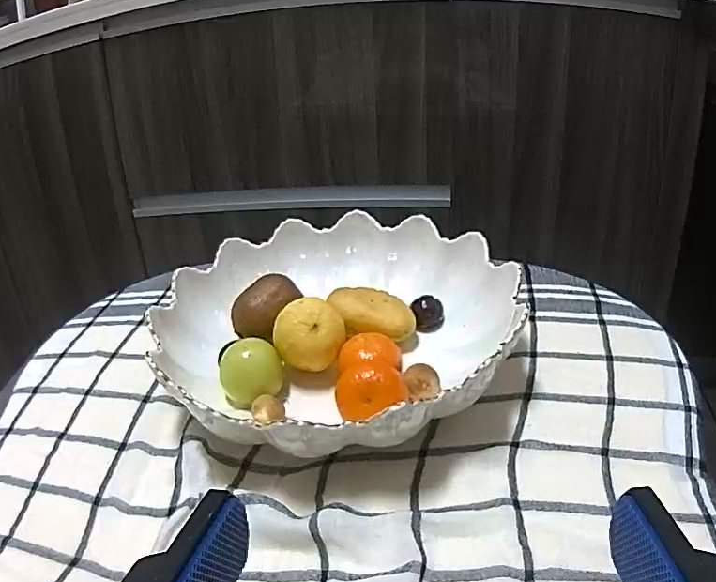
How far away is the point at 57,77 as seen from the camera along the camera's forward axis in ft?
3.014

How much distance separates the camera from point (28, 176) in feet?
3.377

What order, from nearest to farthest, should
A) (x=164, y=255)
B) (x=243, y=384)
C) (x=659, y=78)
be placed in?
(x=243, y=384) → (x=659, y=78) → (x=164, y=255)

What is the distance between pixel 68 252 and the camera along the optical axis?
3.633 ft

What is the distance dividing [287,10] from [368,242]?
0.506 m

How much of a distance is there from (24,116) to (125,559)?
0.975 metres

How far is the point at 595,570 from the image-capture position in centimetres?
27.3

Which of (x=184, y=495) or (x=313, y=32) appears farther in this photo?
(x=313, y=32)

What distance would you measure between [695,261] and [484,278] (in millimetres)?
566

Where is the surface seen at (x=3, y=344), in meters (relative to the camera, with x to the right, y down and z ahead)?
(-0.816, 0.103, 1.139)

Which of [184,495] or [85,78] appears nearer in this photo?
[184,495]

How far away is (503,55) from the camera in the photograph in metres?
0.818

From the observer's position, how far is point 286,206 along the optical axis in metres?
0.994

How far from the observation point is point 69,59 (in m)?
0.899

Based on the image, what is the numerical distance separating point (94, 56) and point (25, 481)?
797mm

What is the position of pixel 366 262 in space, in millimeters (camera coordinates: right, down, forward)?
(8, -27, 539)

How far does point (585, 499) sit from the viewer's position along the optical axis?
1.049 ft

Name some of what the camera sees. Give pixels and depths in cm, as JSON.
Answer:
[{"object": "lemon", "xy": [310, 333], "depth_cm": 40.9}, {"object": "kiwi", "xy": [266, 302], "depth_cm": 46.0}, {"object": "yellow mango", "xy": [373, 310], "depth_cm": 45.5}, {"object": "white scalloped bowl", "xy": [475, 280], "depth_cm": 47.6}, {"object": "green apple", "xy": [251, 371], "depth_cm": 40.1}]
